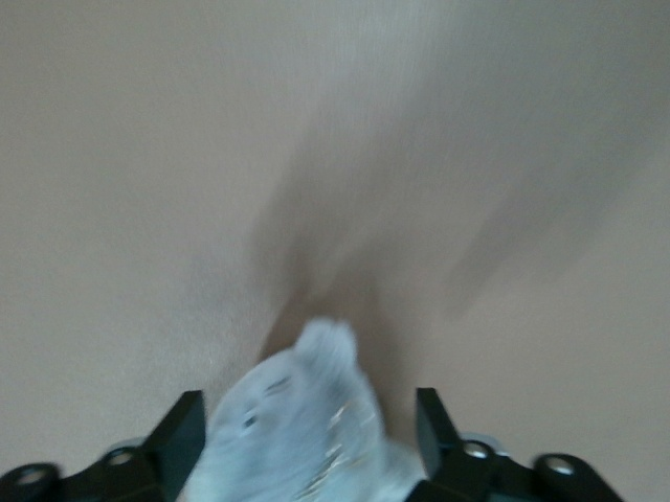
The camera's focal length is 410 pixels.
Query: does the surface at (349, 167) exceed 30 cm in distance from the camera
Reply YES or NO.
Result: NO
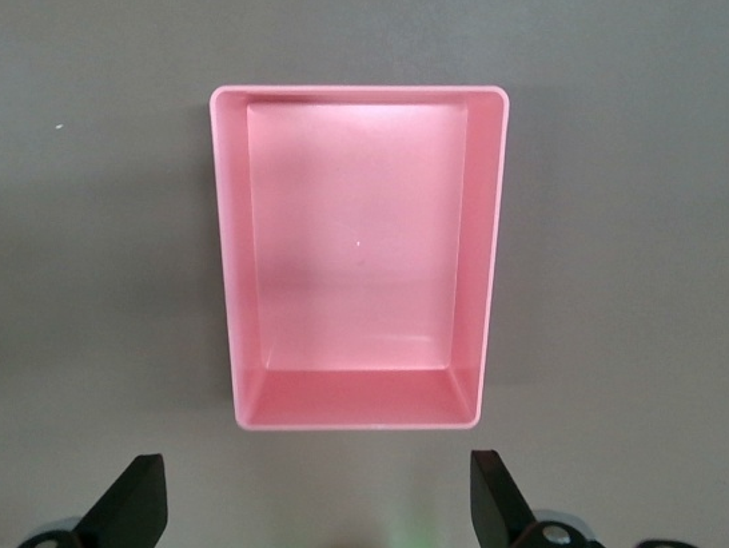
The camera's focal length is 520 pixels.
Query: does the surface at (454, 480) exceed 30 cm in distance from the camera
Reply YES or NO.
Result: YES
